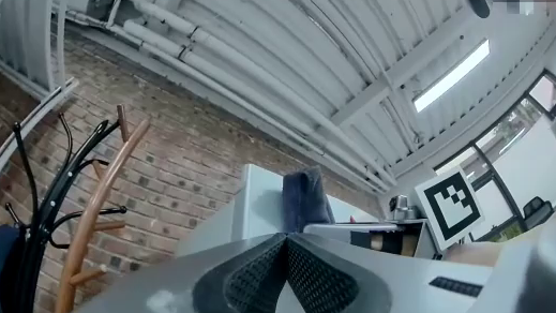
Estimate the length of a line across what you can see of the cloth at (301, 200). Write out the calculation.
Actual size ≈ 5.7 cm
Opposite edges: (282, 206), (325, 194)
Apparent size = sqrt((325 - 282)^2 + (206 - 194)^2) = 45 px
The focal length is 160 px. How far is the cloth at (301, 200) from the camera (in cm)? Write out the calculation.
Distance from the camera = focal length * actual size / apparent size = 160 * 5.7 / 45 = 20.3 cm
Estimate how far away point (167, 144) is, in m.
0.756
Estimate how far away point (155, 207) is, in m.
0.566
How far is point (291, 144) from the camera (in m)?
1.658
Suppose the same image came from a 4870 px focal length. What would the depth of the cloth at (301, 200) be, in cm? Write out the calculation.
Distance from the camera = focal length * actual size / apparent size = 4870 * 5.7 / 45 = 616.9 cm
